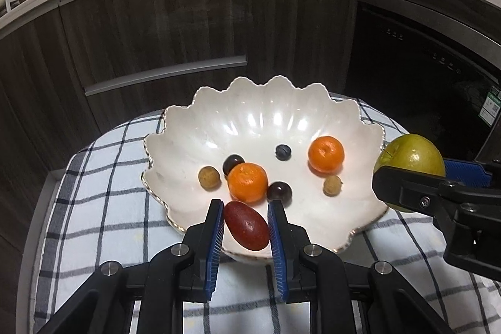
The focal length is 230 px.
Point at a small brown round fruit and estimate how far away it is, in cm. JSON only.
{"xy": [209, 177], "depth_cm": 26.3}
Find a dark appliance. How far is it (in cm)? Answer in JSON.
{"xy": [408, 70], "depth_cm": 51.9}
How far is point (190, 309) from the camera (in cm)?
17.4
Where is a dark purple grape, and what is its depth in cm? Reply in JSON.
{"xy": [281, 191], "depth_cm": 24.4}
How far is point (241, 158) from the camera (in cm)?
27.7
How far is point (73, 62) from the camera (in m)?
0.580
